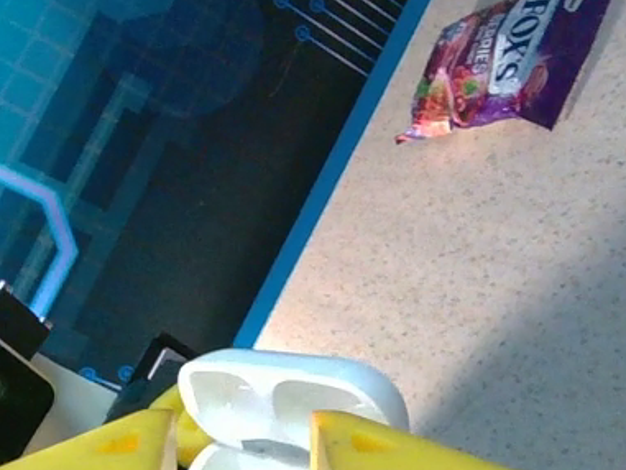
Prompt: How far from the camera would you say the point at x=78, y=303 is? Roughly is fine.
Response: around 669 mm

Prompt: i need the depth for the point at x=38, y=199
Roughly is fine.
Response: around 637 mm

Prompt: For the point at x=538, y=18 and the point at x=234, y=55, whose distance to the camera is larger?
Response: the point at x=234, y=55

